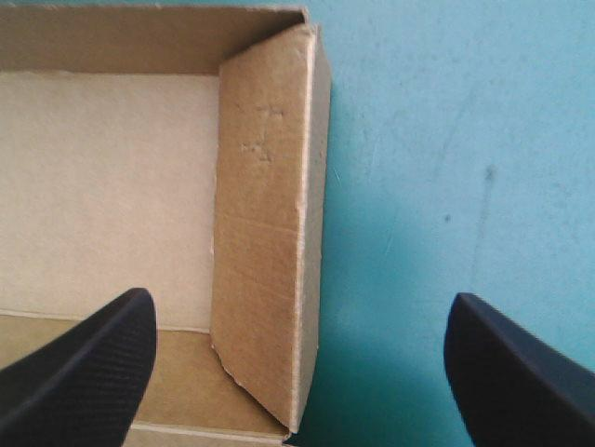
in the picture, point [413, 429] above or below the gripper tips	Below.
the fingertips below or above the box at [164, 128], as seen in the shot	Below.
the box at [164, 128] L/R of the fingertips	Left.
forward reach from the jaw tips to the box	21 cm.
